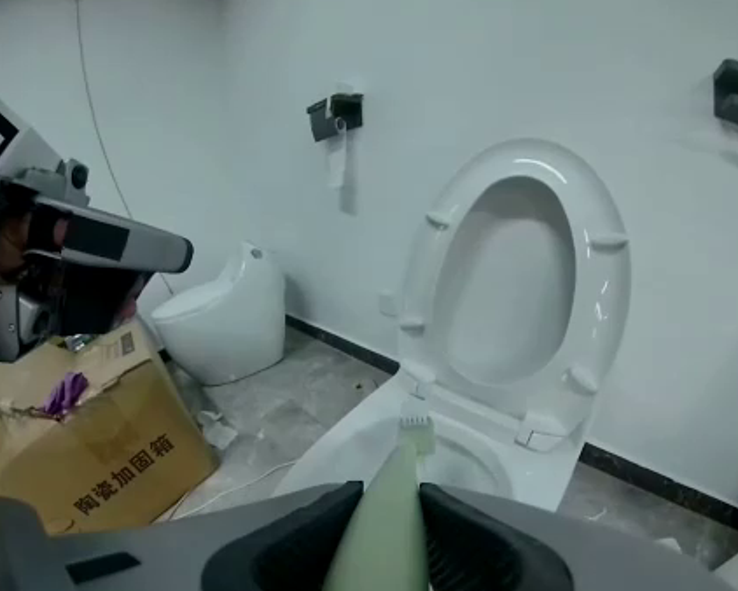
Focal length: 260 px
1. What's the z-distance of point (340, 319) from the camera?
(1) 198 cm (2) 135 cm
(2) 135 cm
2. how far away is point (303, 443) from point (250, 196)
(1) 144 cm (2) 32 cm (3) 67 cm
(1) 144 cm
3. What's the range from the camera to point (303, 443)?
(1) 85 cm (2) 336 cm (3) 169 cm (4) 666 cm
(1) 85 cm
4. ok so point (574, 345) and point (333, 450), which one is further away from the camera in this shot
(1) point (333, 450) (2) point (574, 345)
(1) point (333, 450)
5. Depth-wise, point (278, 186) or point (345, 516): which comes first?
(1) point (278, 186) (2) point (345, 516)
(2) point (345, 516)
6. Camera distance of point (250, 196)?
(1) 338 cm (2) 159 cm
(2) 159 cm
